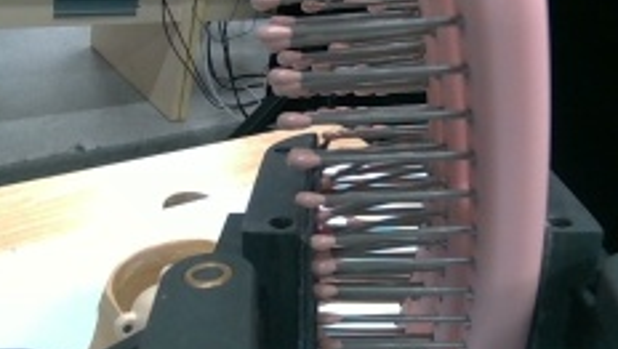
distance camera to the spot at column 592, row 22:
110.4cm
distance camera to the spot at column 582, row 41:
113.2cm
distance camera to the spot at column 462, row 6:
6.4cm
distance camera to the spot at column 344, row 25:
7.7cm
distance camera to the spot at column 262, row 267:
8.2cm
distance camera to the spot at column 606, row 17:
108.3cm
